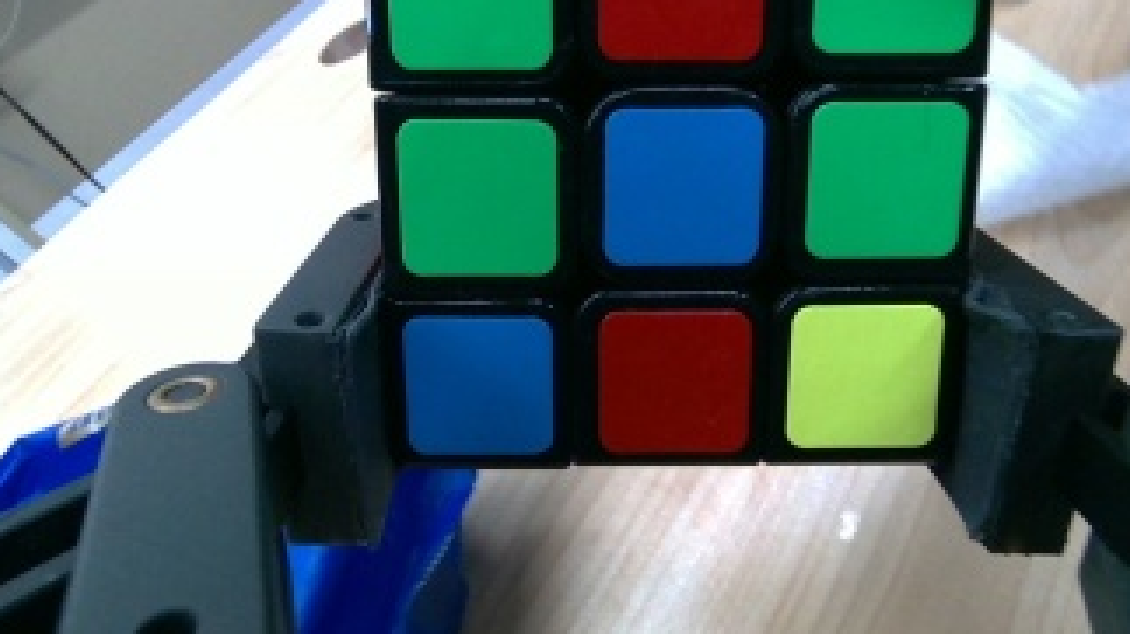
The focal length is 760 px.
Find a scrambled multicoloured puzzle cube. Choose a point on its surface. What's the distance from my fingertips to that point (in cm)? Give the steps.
Where the fingertips would meet: pixel (633, 251), depth ≈ 11.2 cm
Scrambled multicoloured puzzle cube: pixel (683, 40), depth ≈ 7.3 cm
Ahead = object depth - fingertip depth = 7.3 - 11.2 = -3.9 cm
Right of the fingertips ≈ 0.1 cm
Down from the fingertips ≈ -2.1 cm
Straight-line distance = √(ahead² + right² + down²) = √((-3.9)² + 0.1² + (-2.1)²) = 4.4 cm
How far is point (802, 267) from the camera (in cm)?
7.7
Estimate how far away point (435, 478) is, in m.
0.159
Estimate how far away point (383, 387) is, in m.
0.080
